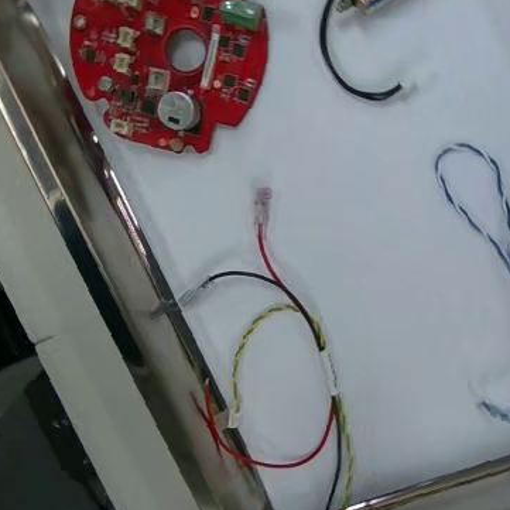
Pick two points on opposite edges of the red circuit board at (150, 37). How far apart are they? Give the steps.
Real span ≈ 9.0 cm
Opposite edges: (72, 22), (266, 61)
Span in pixels = √((266 - 72)² + (61 - 22)²) = 198 px
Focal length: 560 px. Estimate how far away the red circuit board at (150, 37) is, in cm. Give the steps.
Depth = focal length · real span / span in pixels = 560 · 9.0 / 198 = 25.5 cm
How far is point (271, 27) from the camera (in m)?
0.249
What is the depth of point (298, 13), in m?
0.245
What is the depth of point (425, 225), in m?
0.252
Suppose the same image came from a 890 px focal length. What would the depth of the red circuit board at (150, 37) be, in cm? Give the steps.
Depth = focal length · real span / span in pixels = 890 · 9.0 / 198 = 40.5 cm
